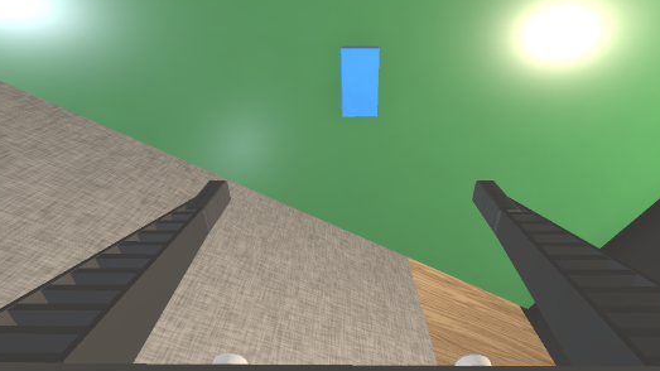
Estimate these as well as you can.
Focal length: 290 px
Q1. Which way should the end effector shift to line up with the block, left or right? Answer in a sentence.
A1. For the block, it's right.

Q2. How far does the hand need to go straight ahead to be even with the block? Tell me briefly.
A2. Roughly 24.6 centimetres.

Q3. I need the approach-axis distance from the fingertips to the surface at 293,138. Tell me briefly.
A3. About 26.9 centimetres.

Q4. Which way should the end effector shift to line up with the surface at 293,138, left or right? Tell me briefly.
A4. Left!

